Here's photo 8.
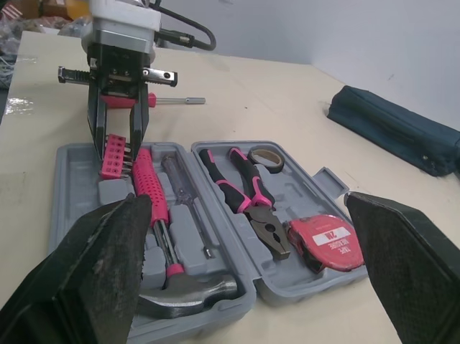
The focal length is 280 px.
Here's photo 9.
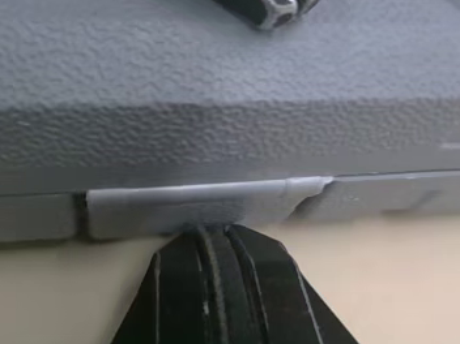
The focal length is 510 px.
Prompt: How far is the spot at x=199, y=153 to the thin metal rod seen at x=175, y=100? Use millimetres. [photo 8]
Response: That's roughly 167 mm.

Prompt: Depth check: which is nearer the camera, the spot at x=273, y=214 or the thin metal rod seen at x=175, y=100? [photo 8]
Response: The closer one is the spot at x=273, y=214.

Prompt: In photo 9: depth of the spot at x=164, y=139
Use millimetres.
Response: Close to 69 mm.

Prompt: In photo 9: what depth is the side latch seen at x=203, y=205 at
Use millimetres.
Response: Maybe 85 mm.

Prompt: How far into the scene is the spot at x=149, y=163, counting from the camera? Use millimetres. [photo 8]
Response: 275 mm from the camera.

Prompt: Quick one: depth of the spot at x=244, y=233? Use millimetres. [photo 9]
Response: 87 mm, roughly.

